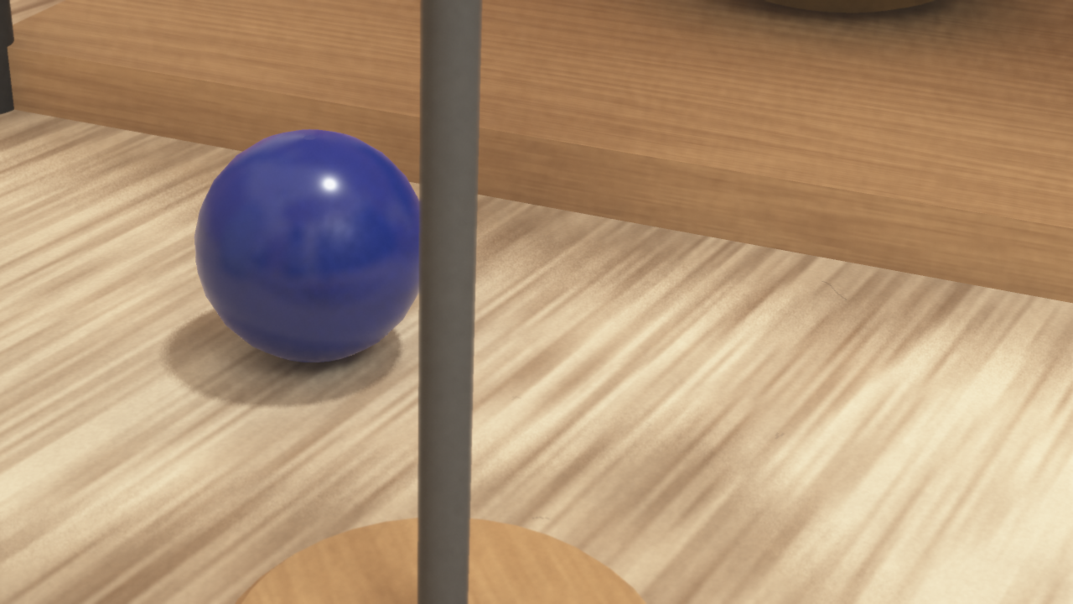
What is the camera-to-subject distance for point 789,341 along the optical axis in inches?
11.88

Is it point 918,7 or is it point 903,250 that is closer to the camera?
point 903,250

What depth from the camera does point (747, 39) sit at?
407mm

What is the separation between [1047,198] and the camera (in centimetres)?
32.6

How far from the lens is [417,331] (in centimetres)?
30.0

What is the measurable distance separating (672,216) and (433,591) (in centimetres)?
15.4

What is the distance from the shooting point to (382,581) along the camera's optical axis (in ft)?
0.72

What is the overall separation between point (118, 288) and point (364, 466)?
0.254ft

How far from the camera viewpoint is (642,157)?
0.34 metres

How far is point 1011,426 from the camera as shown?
0.28m

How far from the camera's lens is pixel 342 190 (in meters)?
0.27

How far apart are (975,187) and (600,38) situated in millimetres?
111

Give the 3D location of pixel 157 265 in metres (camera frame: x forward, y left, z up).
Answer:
(0.319, 0.073, 0.007)

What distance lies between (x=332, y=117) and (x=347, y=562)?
15.6 cm

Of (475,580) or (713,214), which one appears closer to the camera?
(475,580)

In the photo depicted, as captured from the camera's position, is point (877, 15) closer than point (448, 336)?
No

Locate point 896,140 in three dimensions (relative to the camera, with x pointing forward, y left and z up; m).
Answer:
(0.350, -0.076, 0.034)
